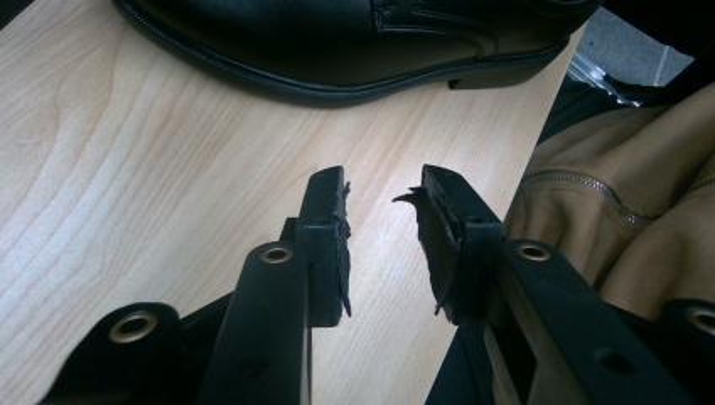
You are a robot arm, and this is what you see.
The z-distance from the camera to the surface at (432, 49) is 20.6 cm.
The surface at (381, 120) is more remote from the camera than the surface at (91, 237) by 5.7 cm.
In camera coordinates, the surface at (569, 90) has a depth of 36.2 cm.
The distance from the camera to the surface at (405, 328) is 21.3 cm.
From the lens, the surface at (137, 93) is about 19.7 cm away.
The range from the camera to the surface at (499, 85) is 26.4 cm.
